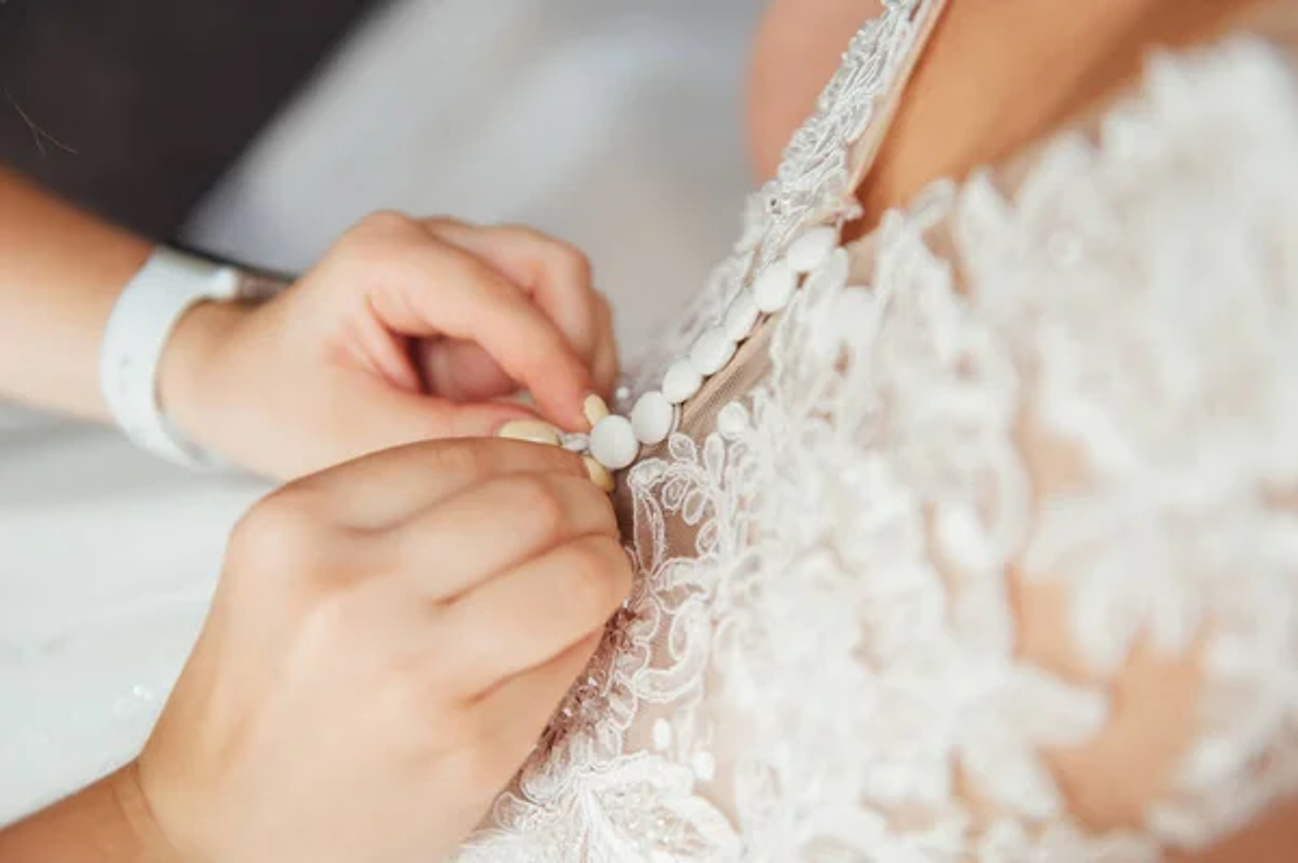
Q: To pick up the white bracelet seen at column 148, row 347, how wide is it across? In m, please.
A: 0.017 metres
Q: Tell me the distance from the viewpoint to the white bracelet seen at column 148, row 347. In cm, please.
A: 40.0 centimetres
